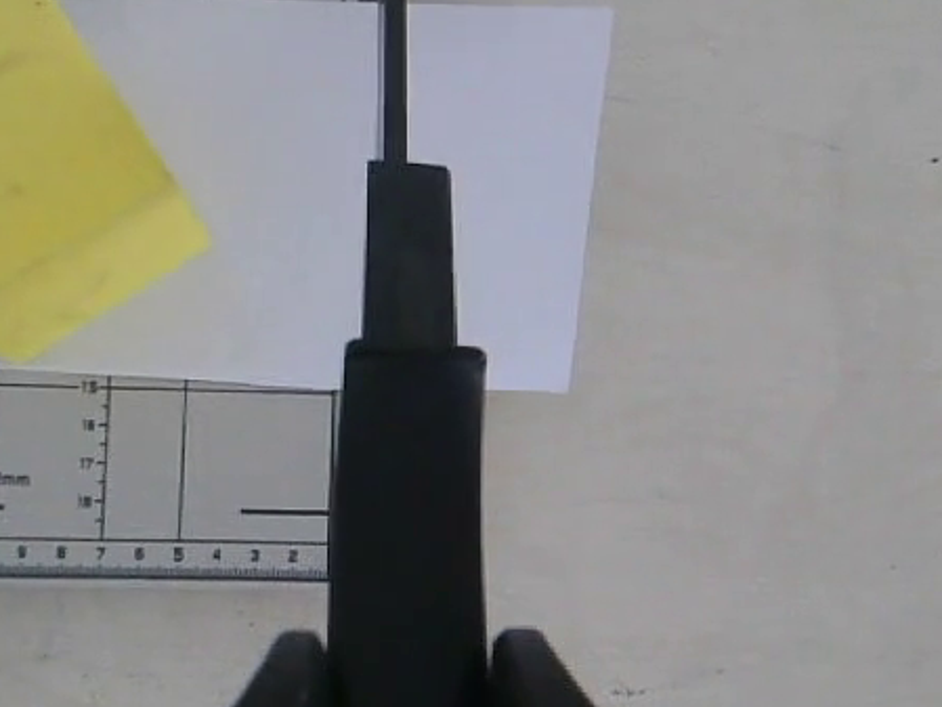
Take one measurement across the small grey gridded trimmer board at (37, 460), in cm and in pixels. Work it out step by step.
True size ≈ 5.3 cm
Endpoints: (36, 575), (39, 374)
Size in the image = sqrt((39 - 36)^2 + (575 - 374)^2) = 201 px
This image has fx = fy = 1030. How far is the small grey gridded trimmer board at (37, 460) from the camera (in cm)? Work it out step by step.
Depth = focal length * true size / size in the image = 1030 * 5.3 / 201 = 27.2 cm
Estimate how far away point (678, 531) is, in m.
0.31
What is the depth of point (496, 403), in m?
0.32
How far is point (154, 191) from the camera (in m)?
0.22
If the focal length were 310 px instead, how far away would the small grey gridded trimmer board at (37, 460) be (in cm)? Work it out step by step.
Depth = focal length * true size / size in the image = 310 * 5.3 / 201 = 8.2 cm
